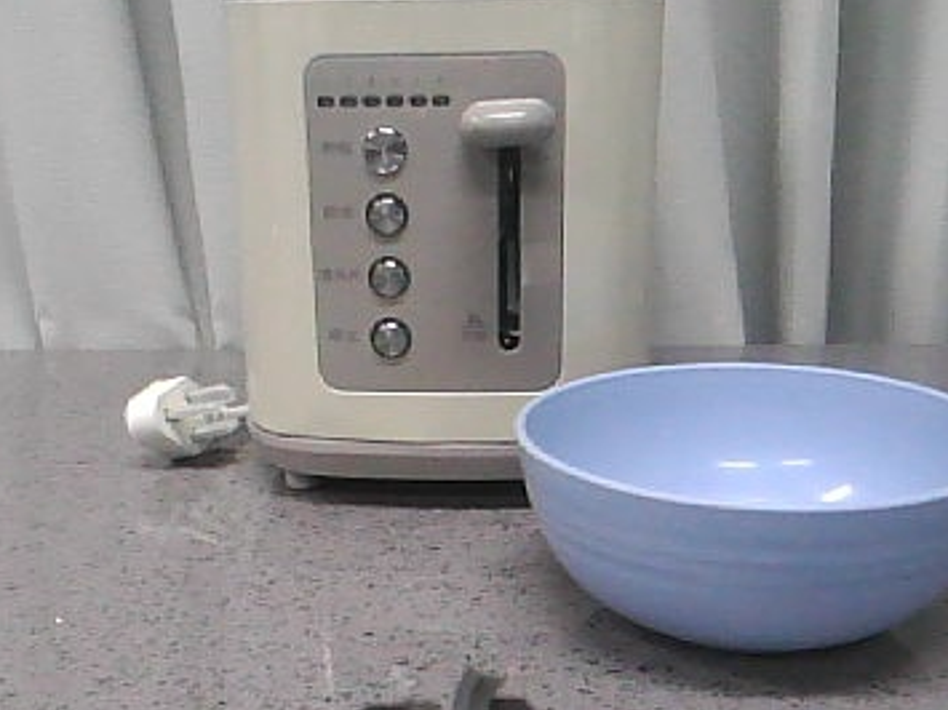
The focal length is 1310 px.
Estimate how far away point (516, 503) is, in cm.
46.7
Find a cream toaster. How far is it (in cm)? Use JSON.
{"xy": [447, 209], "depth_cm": 41.9}
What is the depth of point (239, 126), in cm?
43.2
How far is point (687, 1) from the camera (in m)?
0.643
